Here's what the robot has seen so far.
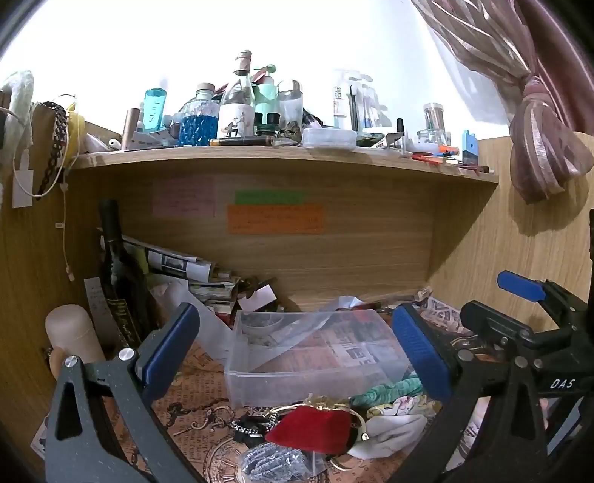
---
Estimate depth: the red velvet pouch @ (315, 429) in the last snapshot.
17.8 centimetres
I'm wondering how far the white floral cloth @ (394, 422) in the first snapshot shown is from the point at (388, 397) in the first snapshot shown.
4.0 centimetres
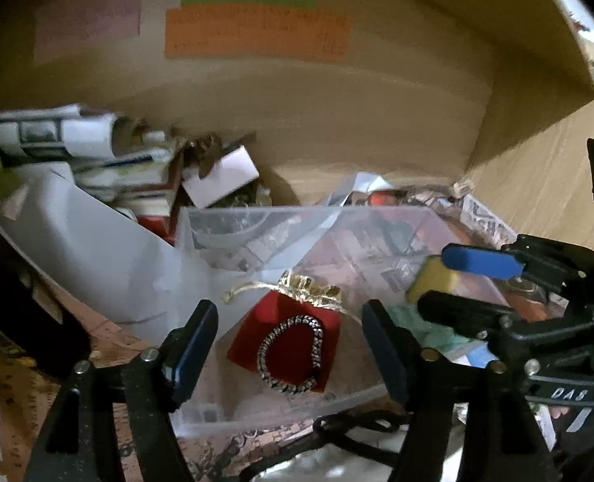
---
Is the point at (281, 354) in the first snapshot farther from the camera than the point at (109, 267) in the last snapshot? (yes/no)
yes
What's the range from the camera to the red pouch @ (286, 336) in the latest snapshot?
18.5 centimetres
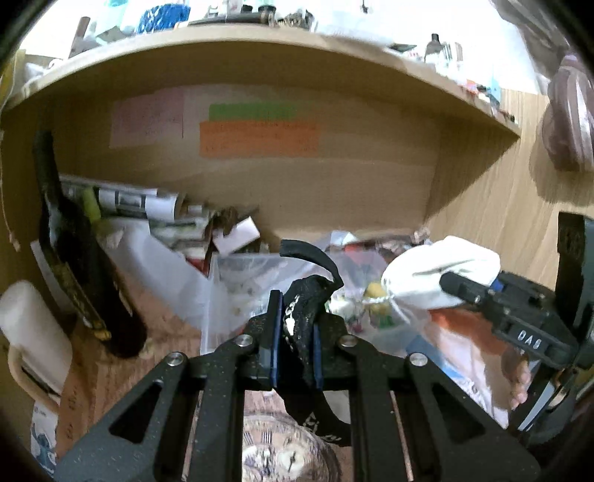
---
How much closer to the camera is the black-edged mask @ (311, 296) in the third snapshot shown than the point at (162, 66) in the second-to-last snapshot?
9.4 centimetres
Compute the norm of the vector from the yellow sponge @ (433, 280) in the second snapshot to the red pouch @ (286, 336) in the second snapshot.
13.9 centimetres
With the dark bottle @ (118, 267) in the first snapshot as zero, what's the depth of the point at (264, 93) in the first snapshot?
11.4 centimetres
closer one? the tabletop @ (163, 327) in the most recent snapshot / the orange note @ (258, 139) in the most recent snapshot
the tabletop
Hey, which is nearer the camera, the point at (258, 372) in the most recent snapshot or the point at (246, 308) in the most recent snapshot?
the point at (258, 372) in the most recent snapshot
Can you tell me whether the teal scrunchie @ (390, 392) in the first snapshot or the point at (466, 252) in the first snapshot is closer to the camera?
the teal scrunchie @ (390, 392) in the first snapshot
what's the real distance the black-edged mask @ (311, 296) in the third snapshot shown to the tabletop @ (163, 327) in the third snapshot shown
24.9 centimetres
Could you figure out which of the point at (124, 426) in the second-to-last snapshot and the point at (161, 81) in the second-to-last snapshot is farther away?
the point at (161, 81) in the second-to-last snapshot
